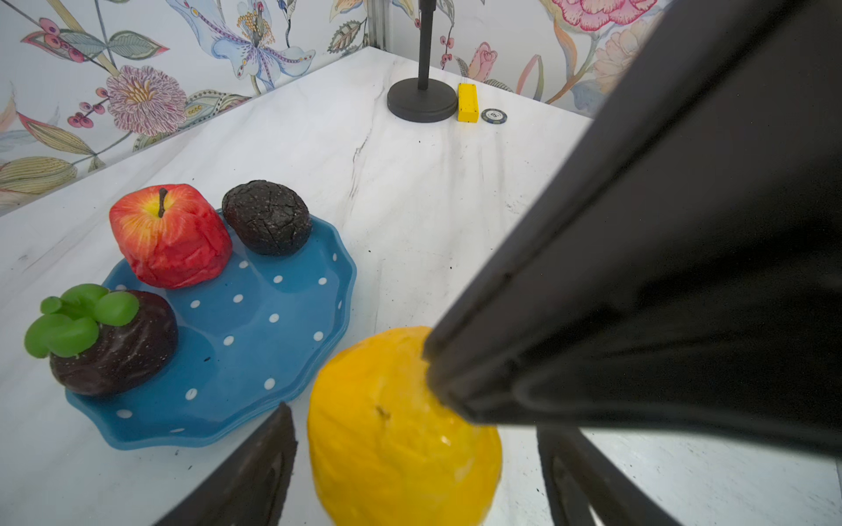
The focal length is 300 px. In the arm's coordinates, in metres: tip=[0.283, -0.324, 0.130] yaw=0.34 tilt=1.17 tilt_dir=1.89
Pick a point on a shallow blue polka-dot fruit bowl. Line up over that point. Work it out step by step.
Shallow blue polka-dot fruit bowl: pixel (264, 318)
Going straight down, the gripper lands at: (408, 472)
Offset right in the picture ≈ -0.116 m
Offset up in the picture ≈ 0.093 m
Picture right, in the arm's axes = (cos(yaw), sin(yaw)) = (cos(0.34), sin(0.34)) = (0.943, 0.333)
Picture up, in the arm's axes = (-sin(yaw), cos(yaw)) = (-0.333, 0.943)
Move = offset right · picture right + offset up · picture up = -0.116 · (0.943, 0.333) + 0.093 · (-0.333, 0.943) = (-0.140, 0.049) m
Target = tip + move = (0.283, -0.324) + (-0.140, 0.049) = (0.143, -0.275) m
Length of the move = √((-0.140)² + 0.049²) = 0.148 m
Lined up before moving (within 0.02 m)? 0.148 ≥ 0.02, so no
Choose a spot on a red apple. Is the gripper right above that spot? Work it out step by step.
Red apple: pixel (173, 239)
Going straight down, the gripper lands at: (408, 472)
Offset right in the picture ≈ -0.165 m
Offset up in the picture ≈ 0.117 m
Picture right, in the arm's axes = (cos(yaw), sin(yaw)) = (cos(0.34), sin(0.34)) = (0.943, 0.333)
Picture up, in the arm's axes = (-sin(yaw), cos(yaw)) = (-0.333, 0.943)
Move = offset right · picture right + offset up · picture up = -0.165 · (0.943, 0.333) + 0.117 · (-0.333, 0.943) = (-0.195, 0.055) m
Target = tip + move = (0.283, -0.324) + (-0.195, 0.055) = (0.088, -0.269) m
Length of the move = √((-0.195)² + 0.055²) = 0.203 m
Lined up (within 0.02 m)? 0.203 ≥ 0.02, so no
